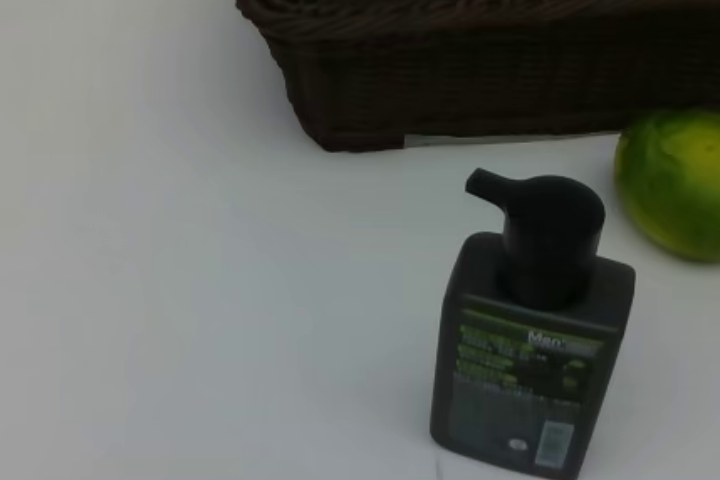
In the comparison between the green citrus and the dark bottle, the closer to the camera is the dark bottle.
The dark bottle measures six centimetres across.
The distance separating the green citrus at (697, 178) and the dark basket at (418, 10) is roughly fifteen centimetres.
